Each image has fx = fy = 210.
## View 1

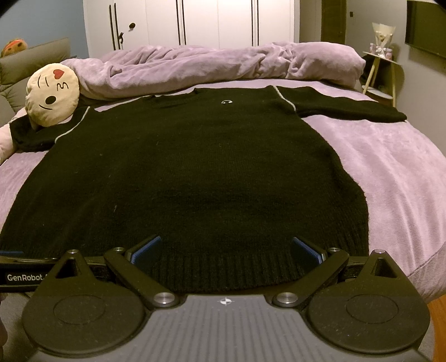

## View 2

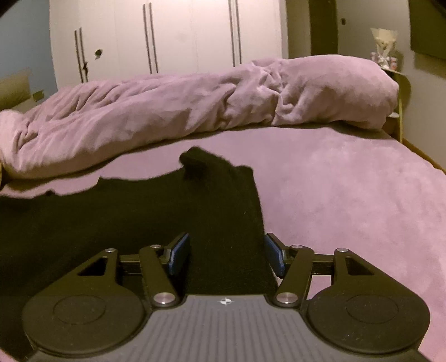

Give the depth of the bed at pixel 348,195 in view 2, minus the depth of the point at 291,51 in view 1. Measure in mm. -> -461 millimetres
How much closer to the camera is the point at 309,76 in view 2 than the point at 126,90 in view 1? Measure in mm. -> 251 millimetres
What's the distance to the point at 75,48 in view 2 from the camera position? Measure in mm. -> 1356 millimetres
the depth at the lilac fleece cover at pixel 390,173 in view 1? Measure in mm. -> 243 millimetres
